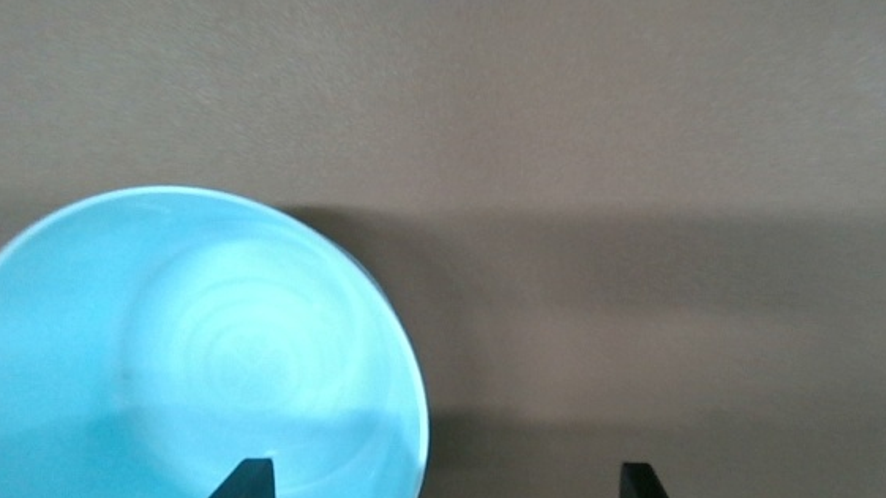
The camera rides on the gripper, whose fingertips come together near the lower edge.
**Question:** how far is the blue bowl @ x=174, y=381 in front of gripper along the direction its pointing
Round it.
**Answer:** 3 cm.

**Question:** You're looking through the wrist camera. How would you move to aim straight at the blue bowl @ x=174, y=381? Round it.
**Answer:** 9 cm left, then 2 cm up.

